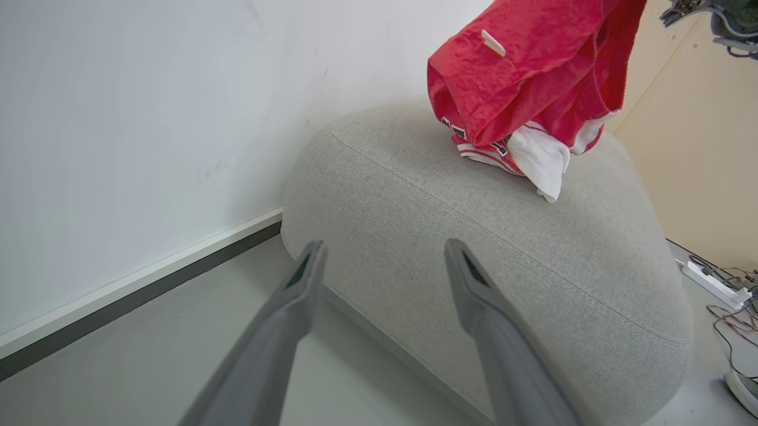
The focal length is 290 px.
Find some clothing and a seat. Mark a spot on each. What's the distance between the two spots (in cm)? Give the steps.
Clothing: at (521, 89), depth ~ 31.5 cm
Seat: at (533, 248), depth ~ 31.5 cm
Difference across the image ~ 17.7 cm
Depth difference = 31.5 - 31.5 = 0.0 cm
Distance = sqrt(difference across the image**2 + depth difference**2) = sqrt(17.7**2 + 0.0**2) = 17.7 cm
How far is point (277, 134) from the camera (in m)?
0.52
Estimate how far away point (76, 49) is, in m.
0.25
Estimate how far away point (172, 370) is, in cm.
41.2
